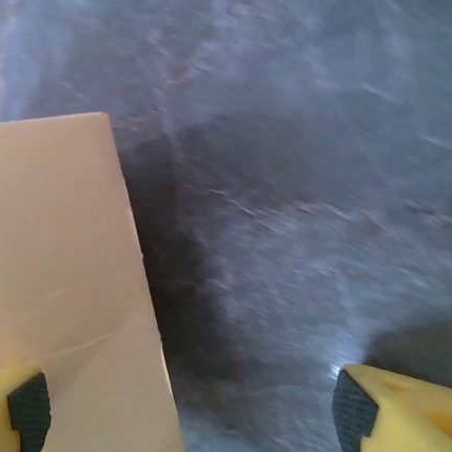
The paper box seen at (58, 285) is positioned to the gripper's left.
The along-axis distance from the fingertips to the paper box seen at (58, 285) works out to 1.6 centimeters.
